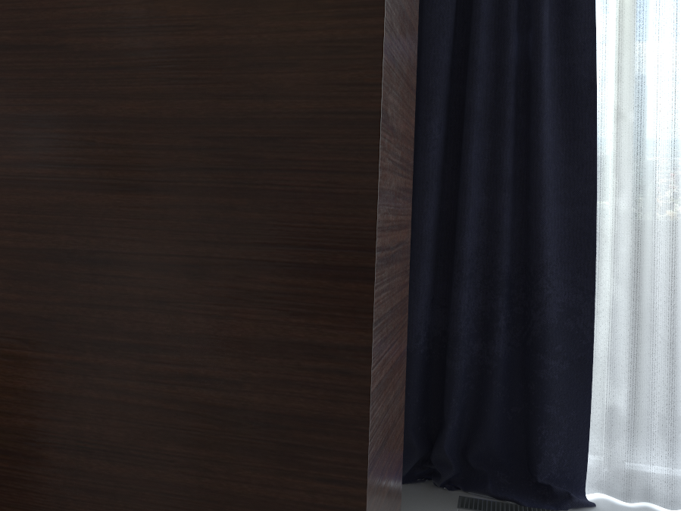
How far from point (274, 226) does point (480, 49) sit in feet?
5.81

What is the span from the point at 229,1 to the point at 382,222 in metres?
0.51

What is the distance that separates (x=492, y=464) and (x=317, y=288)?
6.26 ft

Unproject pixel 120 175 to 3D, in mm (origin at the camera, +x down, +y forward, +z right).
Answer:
(-158, 1311, -438)

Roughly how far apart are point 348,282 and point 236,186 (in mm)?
278

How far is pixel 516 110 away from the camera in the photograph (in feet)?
8.95

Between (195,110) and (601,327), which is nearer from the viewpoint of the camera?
(195,110)

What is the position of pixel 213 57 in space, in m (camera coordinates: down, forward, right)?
(-0.38, 1.25, -0.24)

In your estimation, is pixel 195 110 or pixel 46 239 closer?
pixel 195 110

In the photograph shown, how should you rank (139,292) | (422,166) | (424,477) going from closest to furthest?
(139,292) → (422,166) → (424,477)

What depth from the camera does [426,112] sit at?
2722mm

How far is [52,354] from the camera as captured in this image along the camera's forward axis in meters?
1.37

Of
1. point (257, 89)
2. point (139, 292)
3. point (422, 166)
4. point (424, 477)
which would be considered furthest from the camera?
point (424, 477)

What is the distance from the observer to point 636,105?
8.56 ft

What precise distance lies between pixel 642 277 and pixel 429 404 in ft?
3.26

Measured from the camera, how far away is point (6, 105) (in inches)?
53.7

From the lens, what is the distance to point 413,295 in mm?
2785

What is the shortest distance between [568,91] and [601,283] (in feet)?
2.55

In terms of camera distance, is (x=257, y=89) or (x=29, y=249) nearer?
(x=257, y=89)

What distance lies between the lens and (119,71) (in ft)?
4.26

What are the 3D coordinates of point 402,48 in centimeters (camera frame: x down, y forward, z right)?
(-44, 138, 13)

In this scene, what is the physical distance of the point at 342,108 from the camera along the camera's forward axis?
3.93 feet

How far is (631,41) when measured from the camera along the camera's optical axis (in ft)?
8.59
